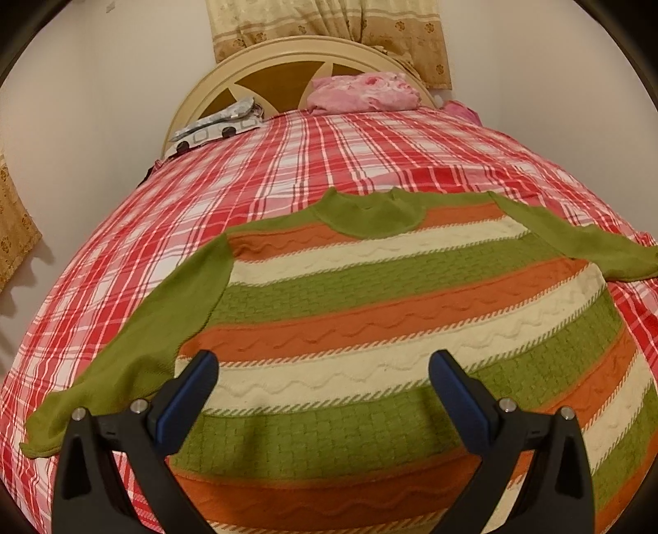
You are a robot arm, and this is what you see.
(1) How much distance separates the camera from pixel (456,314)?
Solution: 160 mm.
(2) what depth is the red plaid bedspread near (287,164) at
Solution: 478 mm.
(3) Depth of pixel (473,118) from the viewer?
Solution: 1033 mm.
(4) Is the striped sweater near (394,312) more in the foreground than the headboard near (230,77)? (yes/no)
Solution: Yes.
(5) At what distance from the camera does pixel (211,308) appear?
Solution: 208 mm.
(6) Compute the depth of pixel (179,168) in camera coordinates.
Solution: 779 mm.
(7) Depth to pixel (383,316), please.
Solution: 174 mm.
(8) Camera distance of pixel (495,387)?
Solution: 112 mm.
